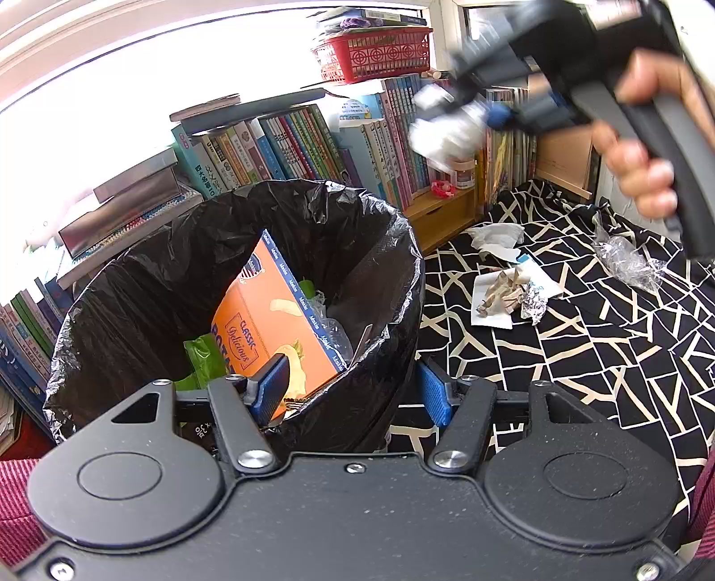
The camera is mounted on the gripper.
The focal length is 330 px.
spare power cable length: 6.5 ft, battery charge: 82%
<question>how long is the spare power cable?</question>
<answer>6.5 ft</answer>
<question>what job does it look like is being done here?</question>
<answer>Trash is being picked up off the patterned cloth and put into the lined bin.</answer>
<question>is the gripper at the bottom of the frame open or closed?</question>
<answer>It's open, with a clear gap between its two fingers.</answer>
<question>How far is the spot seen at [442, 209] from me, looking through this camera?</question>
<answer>0.598m</answer>
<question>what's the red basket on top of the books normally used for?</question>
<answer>It's normally used for holding and organizing small items.</answer>
